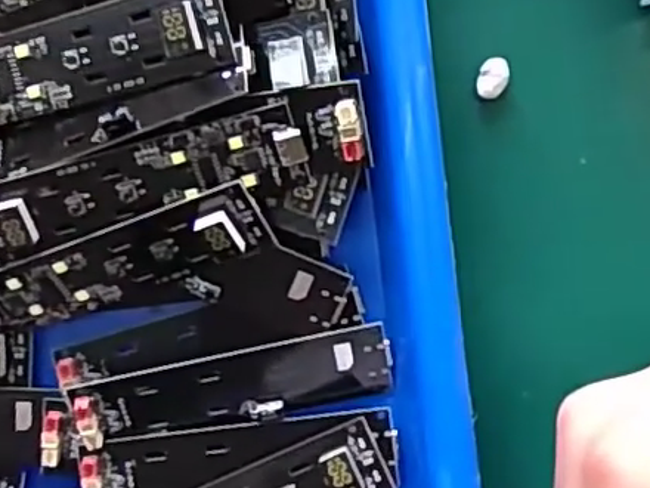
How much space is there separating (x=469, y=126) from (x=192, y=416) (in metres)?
0.117

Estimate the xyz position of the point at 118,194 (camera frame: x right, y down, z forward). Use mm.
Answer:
(-55, -13, 235)

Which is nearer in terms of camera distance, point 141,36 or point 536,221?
point 141,36

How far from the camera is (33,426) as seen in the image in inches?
10.42

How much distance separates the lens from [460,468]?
0.238 metres

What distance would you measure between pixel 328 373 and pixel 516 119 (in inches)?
3.62

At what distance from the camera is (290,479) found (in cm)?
25.1

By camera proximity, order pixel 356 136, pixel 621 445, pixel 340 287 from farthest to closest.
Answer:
pixel 340 287, pixel 356 136, pixel 621 445

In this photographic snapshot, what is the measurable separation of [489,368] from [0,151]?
0.512 feet

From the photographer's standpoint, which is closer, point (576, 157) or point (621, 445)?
point (621, 445)

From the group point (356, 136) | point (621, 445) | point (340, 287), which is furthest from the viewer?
point (340, 287)

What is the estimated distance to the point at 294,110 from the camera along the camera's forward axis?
0.227 m

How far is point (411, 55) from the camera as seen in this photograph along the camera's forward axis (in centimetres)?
23.0

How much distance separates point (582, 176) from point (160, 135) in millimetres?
122

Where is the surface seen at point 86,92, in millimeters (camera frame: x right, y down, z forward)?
(-65, -41, 237)

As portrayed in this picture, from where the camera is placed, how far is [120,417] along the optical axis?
0.256 metres

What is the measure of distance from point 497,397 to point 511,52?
10.1 centimetres

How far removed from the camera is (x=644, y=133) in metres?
0.258

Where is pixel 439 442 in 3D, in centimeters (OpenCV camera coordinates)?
(3.0, 5.3, 23.7)

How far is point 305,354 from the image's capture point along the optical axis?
25.5 centimetres

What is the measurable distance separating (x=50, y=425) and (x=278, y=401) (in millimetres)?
69

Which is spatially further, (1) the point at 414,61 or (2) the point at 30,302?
(2) the point at 30,302

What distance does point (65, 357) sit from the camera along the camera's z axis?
261 millimetres
